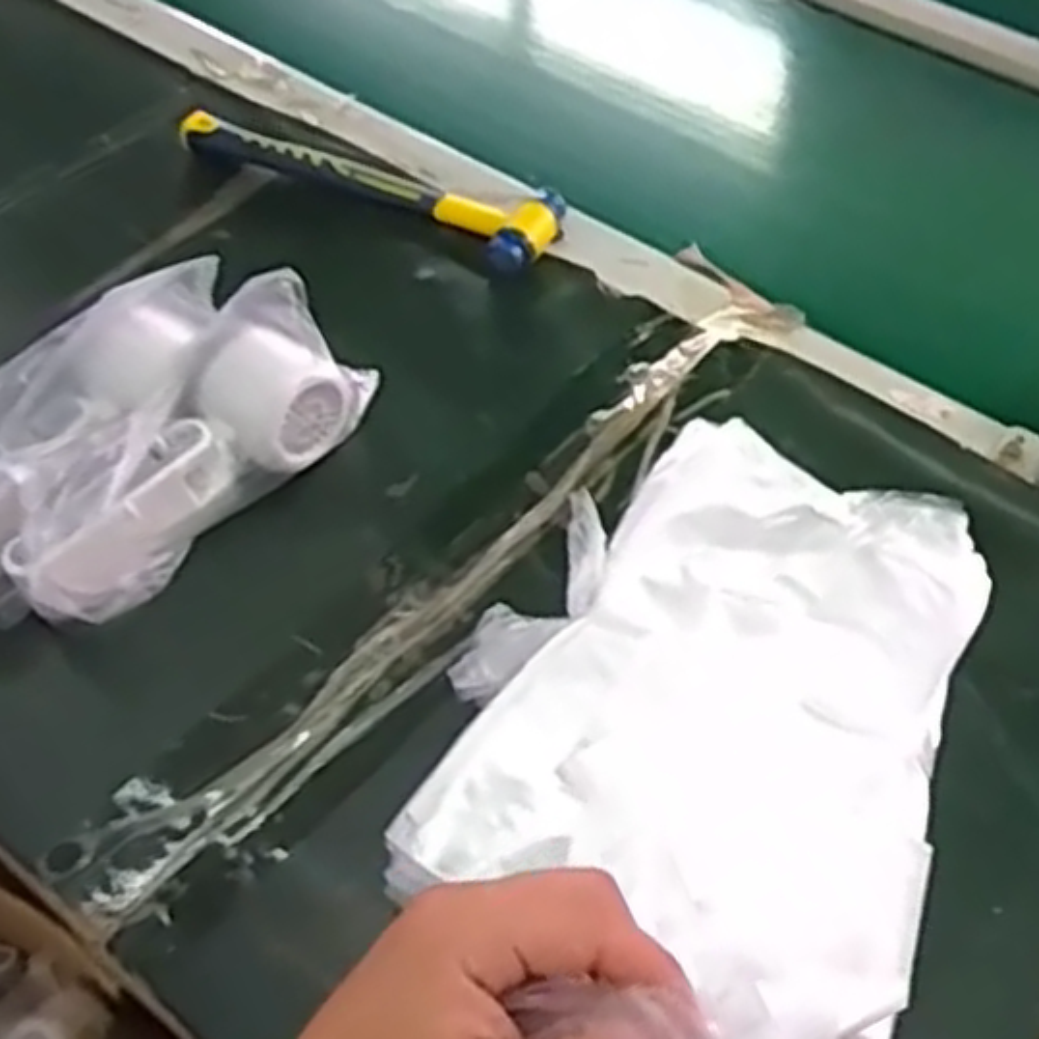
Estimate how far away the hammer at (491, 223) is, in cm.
73.1
